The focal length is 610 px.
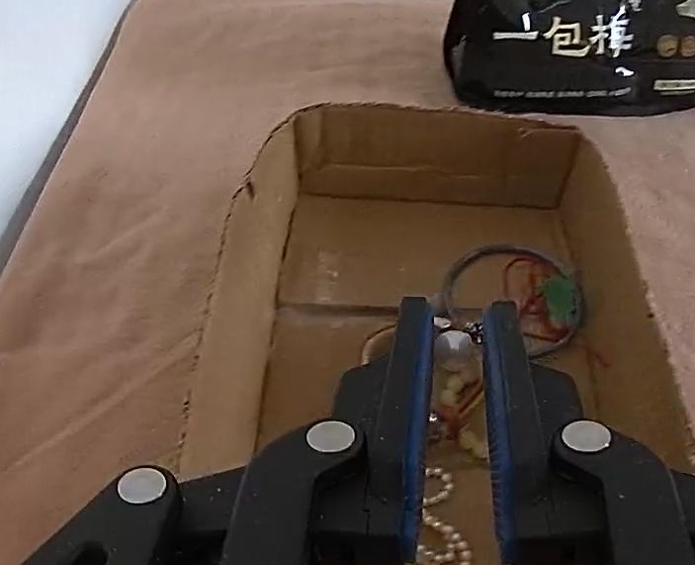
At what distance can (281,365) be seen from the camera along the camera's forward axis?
0.285 m

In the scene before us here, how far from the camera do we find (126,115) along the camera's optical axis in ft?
1.337

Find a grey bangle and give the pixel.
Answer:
[581,303]

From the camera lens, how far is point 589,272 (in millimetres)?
290

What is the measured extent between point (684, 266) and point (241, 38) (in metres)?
0.374

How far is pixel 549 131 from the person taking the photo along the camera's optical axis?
300 millimetres

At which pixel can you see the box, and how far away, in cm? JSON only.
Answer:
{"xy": [215, 322], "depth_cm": 23.5}

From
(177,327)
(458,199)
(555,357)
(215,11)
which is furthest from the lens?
(215,11)

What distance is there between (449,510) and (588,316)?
11.9 cm

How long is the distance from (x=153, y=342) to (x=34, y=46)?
229 millimetres

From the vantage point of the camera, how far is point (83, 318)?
0.304 metres

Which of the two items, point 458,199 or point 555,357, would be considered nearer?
point 555,357

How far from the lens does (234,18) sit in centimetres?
48.0

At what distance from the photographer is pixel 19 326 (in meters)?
0.299

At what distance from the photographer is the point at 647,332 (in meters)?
0.228

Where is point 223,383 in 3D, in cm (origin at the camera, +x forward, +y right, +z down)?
(23.7, -4.9, 4.1)

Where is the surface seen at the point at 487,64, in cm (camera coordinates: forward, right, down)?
(38.0, 9.2, -14.4)

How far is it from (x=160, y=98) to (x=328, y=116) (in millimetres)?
173

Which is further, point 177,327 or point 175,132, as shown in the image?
point 175,132
